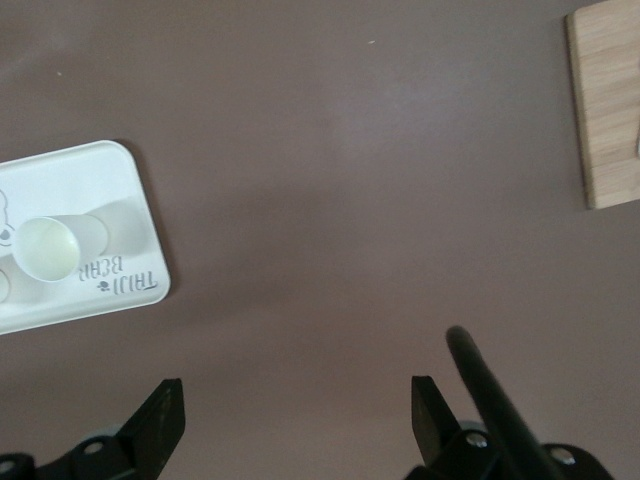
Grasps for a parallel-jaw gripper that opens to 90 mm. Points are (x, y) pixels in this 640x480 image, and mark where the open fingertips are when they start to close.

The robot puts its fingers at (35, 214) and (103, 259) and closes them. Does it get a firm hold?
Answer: Yes

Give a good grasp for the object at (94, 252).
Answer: [[41, 208], [75, 281]]

